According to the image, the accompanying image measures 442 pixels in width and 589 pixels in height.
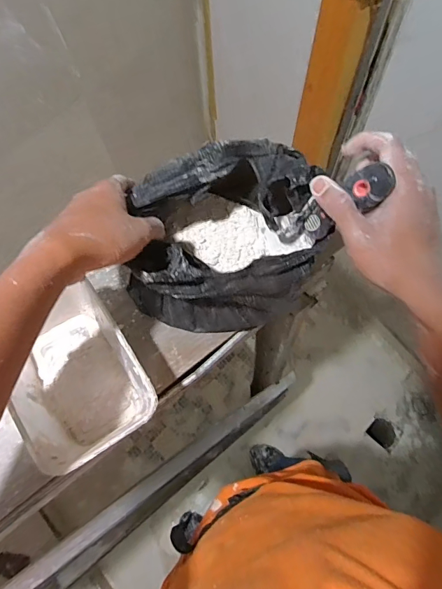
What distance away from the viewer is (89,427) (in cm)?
42.4

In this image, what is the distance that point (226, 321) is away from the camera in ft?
1.50

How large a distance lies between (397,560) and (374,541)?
0.03 meters

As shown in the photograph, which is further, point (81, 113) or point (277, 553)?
point (81, 113)

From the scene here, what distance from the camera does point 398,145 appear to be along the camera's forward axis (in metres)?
0.33

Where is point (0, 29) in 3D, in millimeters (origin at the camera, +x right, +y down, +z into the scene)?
(-527, -634, 946)

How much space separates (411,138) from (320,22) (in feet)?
1.12

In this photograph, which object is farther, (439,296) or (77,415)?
(77,415)

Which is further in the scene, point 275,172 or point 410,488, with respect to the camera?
point 410,488

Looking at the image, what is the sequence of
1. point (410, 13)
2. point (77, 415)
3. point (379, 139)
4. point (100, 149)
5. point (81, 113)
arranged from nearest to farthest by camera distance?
point (379, 139) < point (77, 415) < point (410, 13) < point (81, 113) < point (100, 149)

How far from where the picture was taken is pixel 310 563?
30.2cm

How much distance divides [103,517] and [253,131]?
1217 mm

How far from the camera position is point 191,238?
1.569 feet

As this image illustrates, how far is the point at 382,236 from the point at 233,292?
145 millimetres

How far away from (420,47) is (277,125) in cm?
52.0

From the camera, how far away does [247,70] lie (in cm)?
123.6

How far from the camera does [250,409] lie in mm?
935

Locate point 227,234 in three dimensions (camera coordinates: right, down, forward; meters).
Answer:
(0.008, -0.072, 0.477)

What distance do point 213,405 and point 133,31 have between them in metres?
1.27

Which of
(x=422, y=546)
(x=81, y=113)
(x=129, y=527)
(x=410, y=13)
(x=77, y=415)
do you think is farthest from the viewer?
(x=81, y=113)

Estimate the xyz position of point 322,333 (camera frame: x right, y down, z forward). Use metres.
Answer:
(0.408, 0.156, 1.587)

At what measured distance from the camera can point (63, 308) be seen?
0.45 m

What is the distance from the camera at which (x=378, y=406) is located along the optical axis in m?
1.49
